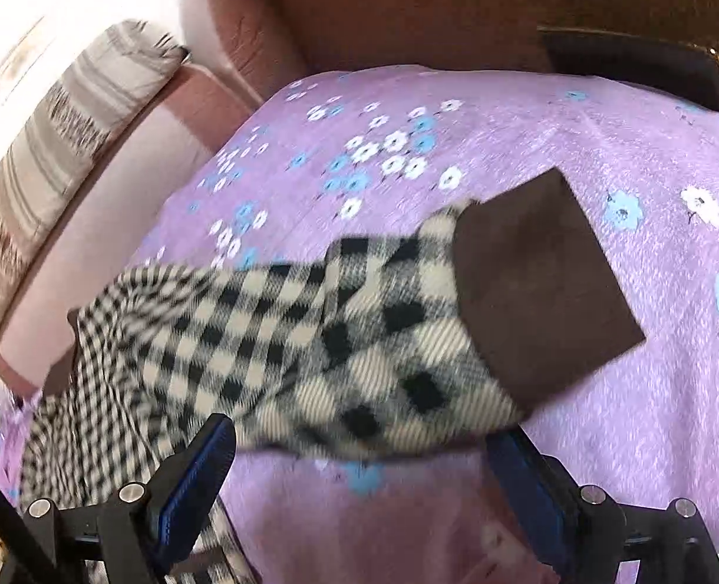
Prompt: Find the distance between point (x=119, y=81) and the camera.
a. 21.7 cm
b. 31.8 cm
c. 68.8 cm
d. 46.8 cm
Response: d

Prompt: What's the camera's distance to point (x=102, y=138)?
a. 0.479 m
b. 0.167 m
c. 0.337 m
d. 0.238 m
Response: a

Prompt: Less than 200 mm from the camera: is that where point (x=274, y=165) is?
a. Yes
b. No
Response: b

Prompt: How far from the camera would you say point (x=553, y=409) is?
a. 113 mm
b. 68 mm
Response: a

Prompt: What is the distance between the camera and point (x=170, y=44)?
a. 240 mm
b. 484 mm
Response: b

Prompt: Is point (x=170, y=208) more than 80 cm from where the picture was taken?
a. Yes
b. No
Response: b

